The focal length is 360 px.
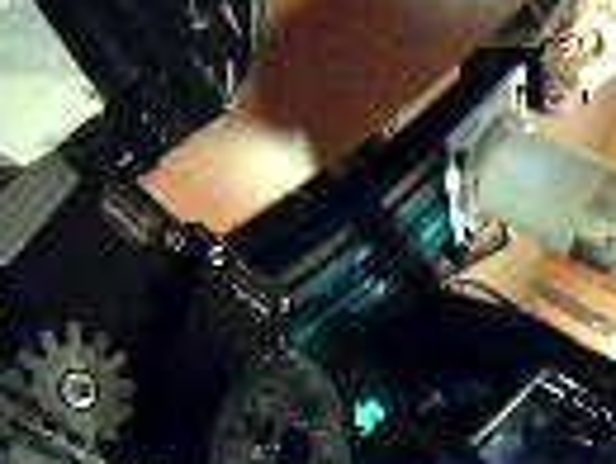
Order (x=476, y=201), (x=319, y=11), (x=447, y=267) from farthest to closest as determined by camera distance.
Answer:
(x=447, y=267) → (x=476, y=201) → (x=319, y=11)

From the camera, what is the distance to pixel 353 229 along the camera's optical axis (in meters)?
0.308

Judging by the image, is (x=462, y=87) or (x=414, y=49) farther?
(x=462, y=87)

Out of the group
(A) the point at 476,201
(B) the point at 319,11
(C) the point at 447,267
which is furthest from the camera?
(C) the point at 447,267

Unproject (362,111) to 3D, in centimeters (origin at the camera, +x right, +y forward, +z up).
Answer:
(2.5, 15.8, 5.2)

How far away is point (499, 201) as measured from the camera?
33.9 centimetres

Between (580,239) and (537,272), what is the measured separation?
463.4 centimetres

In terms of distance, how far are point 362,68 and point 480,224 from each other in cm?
33.4

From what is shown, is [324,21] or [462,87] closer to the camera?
[324,21]

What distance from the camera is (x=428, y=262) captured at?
420 mm

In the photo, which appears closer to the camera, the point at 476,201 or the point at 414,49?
the point at 414,49

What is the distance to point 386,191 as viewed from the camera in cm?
30.4

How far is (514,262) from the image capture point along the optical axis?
3339 mm

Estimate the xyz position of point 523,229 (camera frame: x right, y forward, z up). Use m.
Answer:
(0.197, 0.336, -0.018)

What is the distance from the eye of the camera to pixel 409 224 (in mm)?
351

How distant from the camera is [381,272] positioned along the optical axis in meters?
0.374

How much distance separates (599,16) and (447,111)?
2.199 ft

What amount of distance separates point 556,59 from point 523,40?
0.212 meters

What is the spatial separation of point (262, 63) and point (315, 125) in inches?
1.52

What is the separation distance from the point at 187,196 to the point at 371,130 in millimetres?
88

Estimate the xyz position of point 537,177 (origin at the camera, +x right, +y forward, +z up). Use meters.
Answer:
(0.203, 0.306, 0.026)

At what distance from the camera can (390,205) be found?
0.316 meters

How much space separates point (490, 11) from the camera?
0.168m
